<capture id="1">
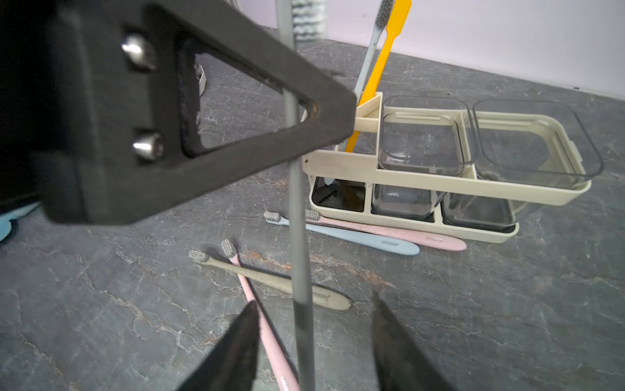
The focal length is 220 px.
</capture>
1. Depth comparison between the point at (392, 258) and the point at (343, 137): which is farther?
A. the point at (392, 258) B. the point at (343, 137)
A. the point at (392, 258)
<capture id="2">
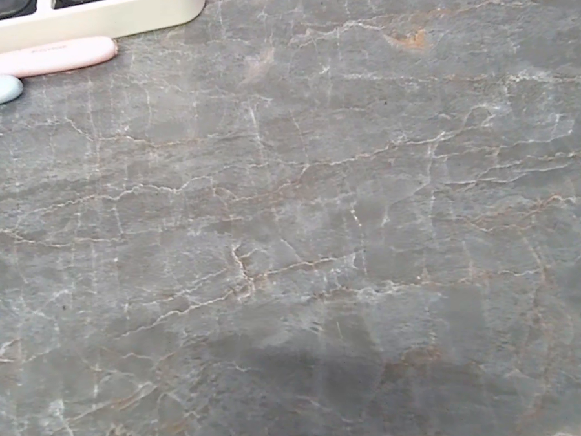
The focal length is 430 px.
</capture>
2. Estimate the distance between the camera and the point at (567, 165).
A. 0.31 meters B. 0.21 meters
B. 0.21 meters
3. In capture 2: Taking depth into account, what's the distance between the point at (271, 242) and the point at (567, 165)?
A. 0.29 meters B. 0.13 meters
B. 0.13 meters
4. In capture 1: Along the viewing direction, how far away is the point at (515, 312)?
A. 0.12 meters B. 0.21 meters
B. 0.21 meters
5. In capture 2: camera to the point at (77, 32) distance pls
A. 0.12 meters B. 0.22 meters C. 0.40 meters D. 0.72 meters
B. 0.22 meters
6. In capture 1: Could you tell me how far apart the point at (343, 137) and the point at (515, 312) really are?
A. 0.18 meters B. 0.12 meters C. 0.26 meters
C. 0.26 meters
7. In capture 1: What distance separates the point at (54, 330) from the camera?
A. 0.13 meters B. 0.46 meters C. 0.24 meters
C. 0.24 meters
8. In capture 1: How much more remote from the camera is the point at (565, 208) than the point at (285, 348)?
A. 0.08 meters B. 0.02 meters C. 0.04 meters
C. 0.04 meters
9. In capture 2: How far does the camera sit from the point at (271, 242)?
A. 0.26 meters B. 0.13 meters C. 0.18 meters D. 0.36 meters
C. 0.18 meters
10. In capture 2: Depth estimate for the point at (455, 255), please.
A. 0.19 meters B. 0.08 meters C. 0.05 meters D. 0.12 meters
A. 0.19 meters
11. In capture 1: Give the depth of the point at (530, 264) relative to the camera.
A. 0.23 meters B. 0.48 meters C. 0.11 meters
A. 0.23 meters
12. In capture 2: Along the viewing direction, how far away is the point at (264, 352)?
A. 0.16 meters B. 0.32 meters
A. 0.16 meters
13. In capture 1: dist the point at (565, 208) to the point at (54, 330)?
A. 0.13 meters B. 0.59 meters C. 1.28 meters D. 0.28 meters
B. 0.59 meters
